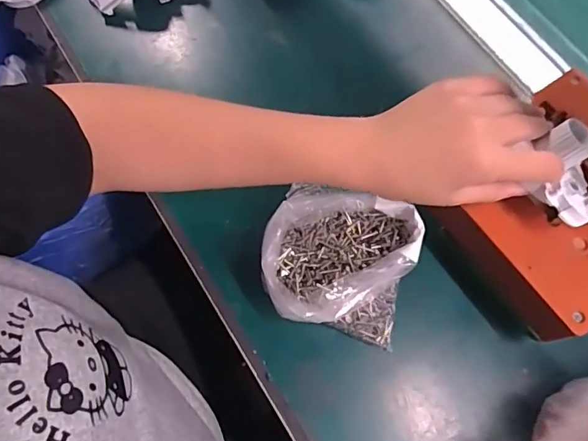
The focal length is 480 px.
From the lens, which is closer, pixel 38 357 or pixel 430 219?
pixel 38 357

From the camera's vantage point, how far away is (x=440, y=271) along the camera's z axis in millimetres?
403

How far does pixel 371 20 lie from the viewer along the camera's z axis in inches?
20.08

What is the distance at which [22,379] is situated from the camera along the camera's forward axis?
0.765 feet

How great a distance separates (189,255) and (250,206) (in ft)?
0.223

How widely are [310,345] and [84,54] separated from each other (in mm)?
357

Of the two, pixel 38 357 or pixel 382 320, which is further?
pixel 382 320

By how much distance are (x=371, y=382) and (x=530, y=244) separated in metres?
0.153

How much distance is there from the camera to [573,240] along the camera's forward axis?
0.344 metres

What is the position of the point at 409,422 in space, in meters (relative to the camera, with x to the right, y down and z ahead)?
(0.086, 0.152, 0.366)

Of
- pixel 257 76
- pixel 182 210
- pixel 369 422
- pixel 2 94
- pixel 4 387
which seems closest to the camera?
pixel 4 387

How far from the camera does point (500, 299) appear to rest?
400mm

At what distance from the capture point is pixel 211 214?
16.29 inches

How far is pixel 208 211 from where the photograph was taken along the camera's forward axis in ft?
1.354

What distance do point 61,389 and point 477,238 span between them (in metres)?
0.324

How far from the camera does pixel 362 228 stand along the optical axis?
15.12 inches

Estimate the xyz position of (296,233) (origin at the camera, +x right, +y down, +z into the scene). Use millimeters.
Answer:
(1, 10, 375)

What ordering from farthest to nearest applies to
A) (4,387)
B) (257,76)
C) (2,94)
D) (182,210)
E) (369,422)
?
(257,76) > (182,210) > (369,422) > (2,94) > (4,387)

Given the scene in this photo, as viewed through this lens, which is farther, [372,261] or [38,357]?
[372,261]

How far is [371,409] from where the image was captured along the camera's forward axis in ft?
1.211

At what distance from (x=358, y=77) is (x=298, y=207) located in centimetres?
18.5

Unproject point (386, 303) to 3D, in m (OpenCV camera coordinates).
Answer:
(0.069, 0.063, 0.369)

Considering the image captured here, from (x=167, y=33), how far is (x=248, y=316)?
0.985ft
